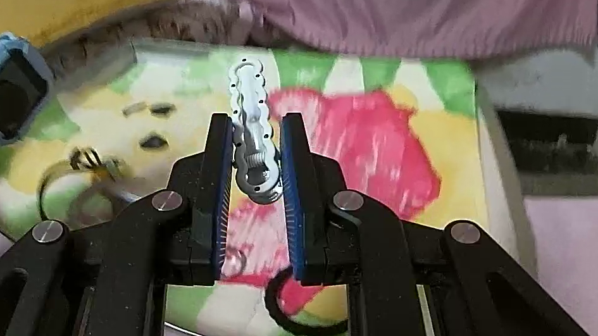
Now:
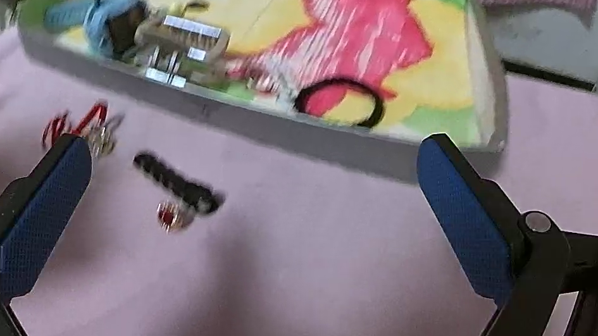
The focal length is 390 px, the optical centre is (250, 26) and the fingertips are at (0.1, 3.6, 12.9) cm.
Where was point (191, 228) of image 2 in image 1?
out of view
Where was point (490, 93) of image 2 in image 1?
[511, 232]
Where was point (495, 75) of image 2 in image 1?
[513, 204]
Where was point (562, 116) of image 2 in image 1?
[596, 234]
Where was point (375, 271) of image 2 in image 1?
out of view
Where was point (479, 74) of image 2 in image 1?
[497, 208]
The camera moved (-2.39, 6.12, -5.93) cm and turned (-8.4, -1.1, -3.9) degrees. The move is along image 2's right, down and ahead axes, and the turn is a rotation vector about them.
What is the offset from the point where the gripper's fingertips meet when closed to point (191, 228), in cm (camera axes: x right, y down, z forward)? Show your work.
In image 1: out of view, so can't triangulate
Estimated depth ≈ 16.8 cm
Right of the camera ≈ -2.8 cm
Down from the camera ≈ 9.7 cm
Offset = (right, down, depth) - fingertips = (-2.8, 9.7, 16.8) - (0.1, 3.6, 12.9) = (-2.9, 6.1, 3.9) cm
If I closed now, would that point be between the fingertips? no
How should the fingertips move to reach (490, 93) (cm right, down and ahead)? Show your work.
In image 1: (511, 232)
Lens distortion: too large to triangulate
Estimated depth ≈ 21.2 cm
Right of the camera ≈ 15.3 cm
Down from the camera ≈ 4.3 cm
Offset = (right, down, depth) - fingertips = (15.3, 4.3, 21.2) - (0.1, 3.6, 12.9) = (15.2, 0.7, 8.3) cm
If I closed now, would that point be between the fingertips? no
